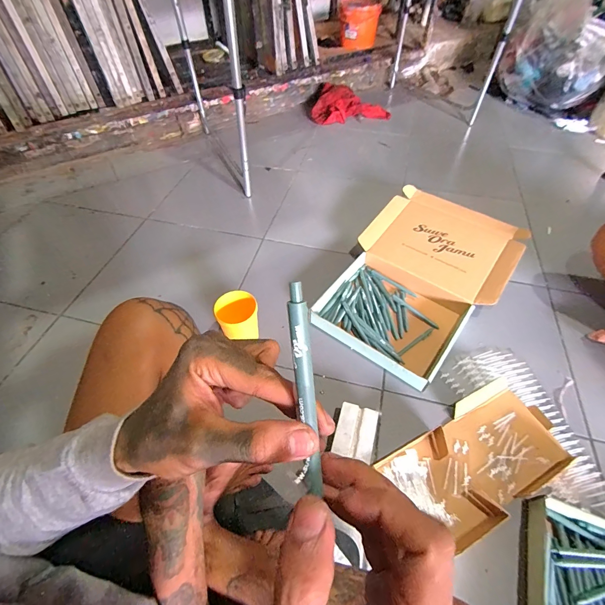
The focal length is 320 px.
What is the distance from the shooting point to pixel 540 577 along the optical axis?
477 millimetres

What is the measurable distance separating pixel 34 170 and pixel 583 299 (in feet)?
5.780

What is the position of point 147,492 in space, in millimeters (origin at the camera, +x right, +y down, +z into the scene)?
(-179, 219, 372)

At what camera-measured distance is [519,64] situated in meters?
1.372

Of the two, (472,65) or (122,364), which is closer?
(122,364)

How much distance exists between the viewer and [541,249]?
0.921m

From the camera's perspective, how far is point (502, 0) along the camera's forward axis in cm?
177.6

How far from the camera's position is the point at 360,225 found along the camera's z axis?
969mm

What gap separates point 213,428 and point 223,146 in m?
1.316

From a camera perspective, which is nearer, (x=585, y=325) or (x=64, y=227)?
(x=585, y=325)

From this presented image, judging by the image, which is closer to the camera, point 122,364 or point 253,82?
point 122,364

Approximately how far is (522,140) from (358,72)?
0.791 meters

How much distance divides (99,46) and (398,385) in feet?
4.602

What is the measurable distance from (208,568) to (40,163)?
1.363 metres

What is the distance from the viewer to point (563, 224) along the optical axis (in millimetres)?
1041

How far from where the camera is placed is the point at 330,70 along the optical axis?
154.2 cm

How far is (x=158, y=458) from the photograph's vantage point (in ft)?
0.598

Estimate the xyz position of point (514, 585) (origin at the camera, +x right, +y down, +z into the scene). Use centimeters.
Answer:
(32.0, 42.7, 48.6)

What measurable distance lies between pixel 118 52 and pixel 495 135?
1.578m

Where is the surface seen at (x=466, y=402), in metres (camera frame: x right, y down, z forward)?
(0.338, 0.207, 0.664)

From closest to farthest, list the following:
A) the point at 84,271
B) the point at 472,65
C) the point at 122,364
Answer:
1. the point at 122,364
2. the point at 84,271
3. the point at 472,65

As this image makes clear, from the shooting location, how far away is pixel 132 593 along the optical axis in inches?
14.11

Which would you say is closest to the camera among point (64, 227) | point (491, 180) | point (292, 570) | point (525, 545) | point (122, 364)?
point (292, 570)
